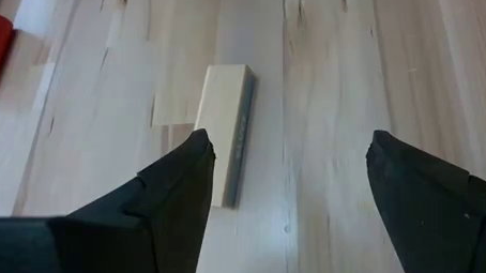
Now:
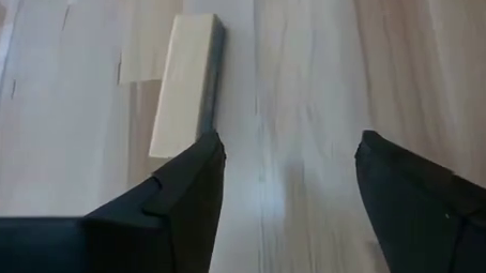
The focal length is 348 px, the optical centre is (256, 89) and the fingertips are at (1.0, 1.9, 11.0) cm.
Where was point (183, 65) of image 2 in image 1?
[215, 113]
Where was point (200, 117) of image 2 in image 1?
[230, 163]
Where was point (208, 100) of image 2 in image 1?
[238, 147]
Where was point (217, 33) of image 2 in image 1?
[249, 83]
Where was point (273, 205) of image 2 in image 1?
[298, 255]
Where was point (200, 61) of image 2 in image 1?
[232, 108]
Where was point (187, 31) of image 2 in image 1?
[220, 80]
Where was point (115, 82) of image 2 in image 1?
[147, 125]
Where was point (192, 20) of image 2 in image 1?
[225, 70]
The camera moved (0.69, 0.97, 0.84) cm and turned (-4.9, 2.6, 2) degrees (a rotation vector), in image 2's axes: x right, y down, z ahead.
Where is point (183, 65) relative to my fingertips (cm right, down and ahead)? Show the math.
In image 1: (215, 113)
Lens distortion: small
Corrected for the turn = (215, 113) rotated by (4.9, -2.6, -2) degrees = (199, 85)
Parallax in y = 85 - 65 = 20 px
Pixels from centre = 85 - 89 = -4 px
Depth = (focal length * move down - pixels from centre * move ahead) / parallax = (348 * 0.97 - (-4) * 0.84) / 20 = (337.56 - (-3.36)) / 20 = 340.92 / 20 = 17.0 cm
Right of the camera = (x - centre x) * depth / focal length = (183 - 256) * 17.0 / 348 = -3.6 cm
Down from the camera = (y - centre y) * depth / focal length = (65 - 89) * 17.0 / 348 = -1.2 cm
From the fingertips = (right, down, depth) - fingertips = (-3.6, -1.2, 17.0) - (1.0, 1.9, 11.0) = (-4.6, -3.1, 6.0) cm
Between the fingers? no
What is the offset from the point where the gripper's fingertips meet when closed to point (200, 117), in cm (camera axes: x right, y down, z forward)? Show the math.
In image 1: (230, 163)
Lens distortion: small
Corrected for the turn = (230, 163) rotated by (4.9, -2.6, -2) degrees = (217, 134)
Parallax in x = 217 - 200 = 17 px
Pixels from centre = 217 - 256 = -39 px
Depth = (focal length * move right - pixels from centre * move ahead) / parallax = (348 * 0.69 - (-39) * 0.84) / 17 = (240.12 - (-32.76)) / 17 = 272.88 / 17 = 16.1 cm
Right of the camera = (x - centre x) * depth / focal length = (200 - 256) * 16.1 / 348 = -2.6 cm
Down from the camera = (y - centre y) * depth / focal length = (117 - 89) * 16.1 / 348 = 1.3 cm
From the fingertips = (right, down, depth) - fingertips = (-2.6, 1.3, 16.1) - (1.0, 1.9, 11.0) = (-3.6, -0.6, 5.1) cm
Between the fingers? no
